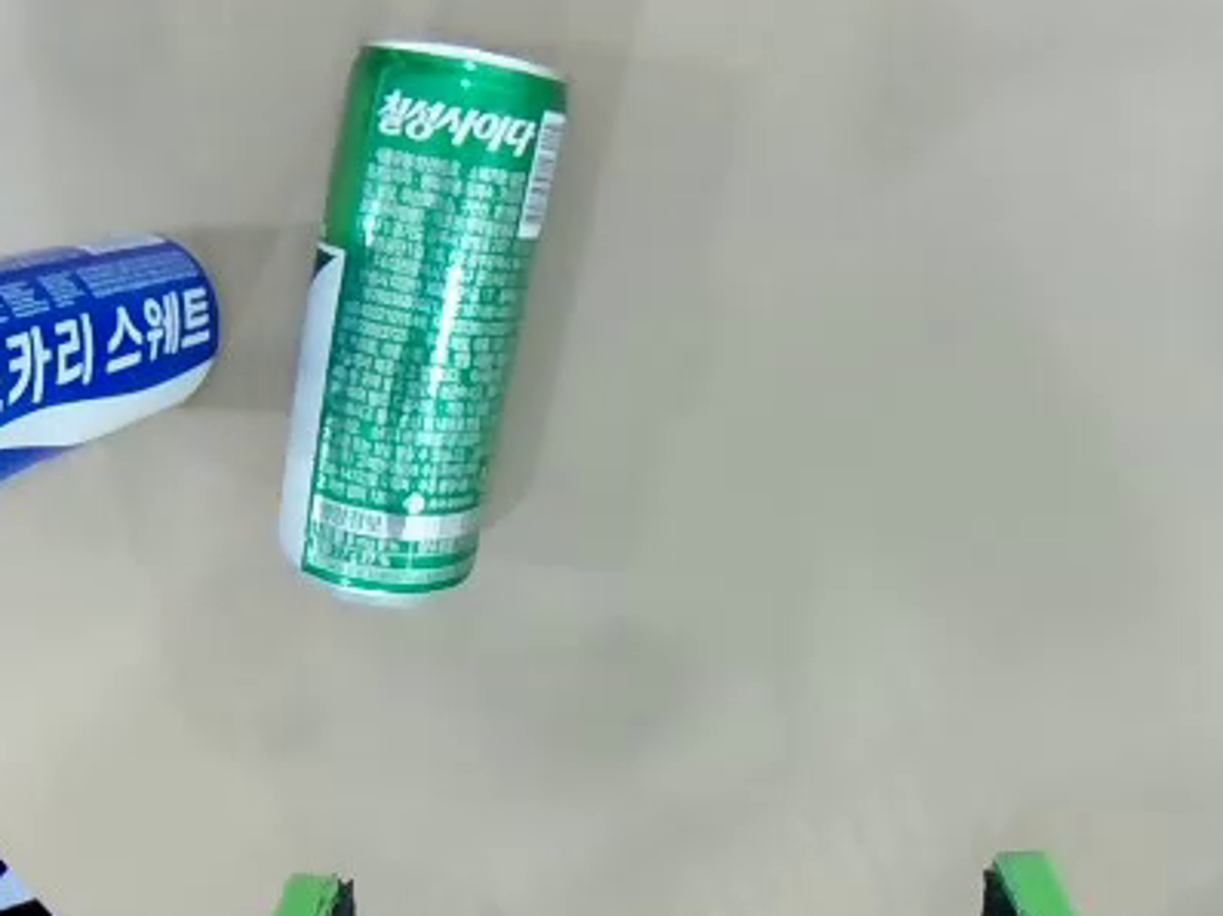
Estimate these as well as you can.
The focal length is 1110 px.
**Before I do anything, I need to know how wide the green can is.**
About 2.0 in

**Work out how far the green can is from the camera's viewpoint.**
About 9.0 in

